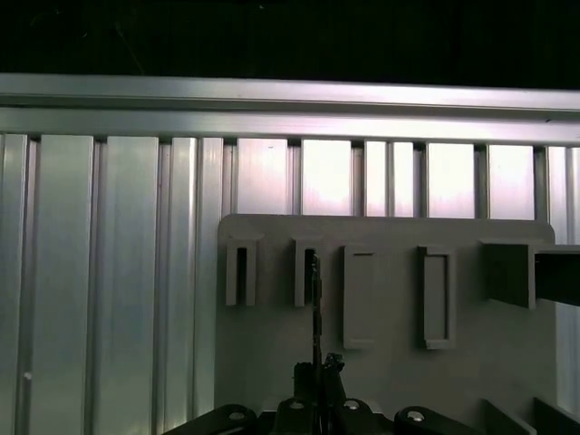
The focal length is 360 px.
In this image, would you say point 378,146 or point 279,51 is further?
point 279,51

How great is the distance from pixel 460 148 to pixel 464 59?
95.7 cm

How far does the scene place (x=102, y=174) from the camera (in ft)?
0.709

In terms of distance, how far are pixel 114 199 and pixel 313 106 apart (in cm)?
13.3

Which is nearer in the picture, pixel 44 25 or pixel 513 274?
pixel 513 274

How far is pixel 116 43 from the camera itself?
0.967m

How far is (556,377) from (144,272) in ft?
0.857

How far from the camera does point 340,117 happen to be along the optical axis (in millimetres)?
222

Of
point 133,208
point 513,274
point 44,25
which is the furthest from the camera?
point 44,25

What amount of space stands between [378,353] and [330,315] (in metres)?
0.037

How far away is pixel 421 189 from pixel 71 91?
22.3 cm

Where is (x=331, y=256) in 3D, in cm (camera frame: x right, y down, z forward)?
(2.4, 2.0, 21.2)

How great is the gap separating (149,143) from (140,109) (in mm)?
22

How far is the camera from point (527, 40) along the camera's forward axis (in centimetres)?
102.0

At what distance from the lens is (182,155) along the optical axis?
0.716 feet

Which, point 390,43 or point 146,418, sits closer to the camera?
point 146,418

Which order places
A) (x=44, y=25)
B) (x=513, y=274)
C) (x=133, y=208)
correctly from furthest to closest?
1. (x=44, y=25)
2. (x=133, y=208)
3. (x=513, y=274)

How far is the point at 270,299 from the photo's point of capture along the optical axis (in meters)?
0.210

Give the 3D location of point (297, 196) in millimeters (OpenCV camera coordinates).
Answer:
(5, -16, 221)

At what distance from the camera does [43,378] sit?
0.208m

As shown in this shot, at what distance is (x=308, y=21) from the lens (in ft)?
3.219

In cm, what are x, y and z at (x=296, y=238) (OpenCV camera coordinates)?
(0.4, 1.0, 20.5)

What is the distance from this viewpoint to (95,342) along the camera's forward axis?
21.0cm
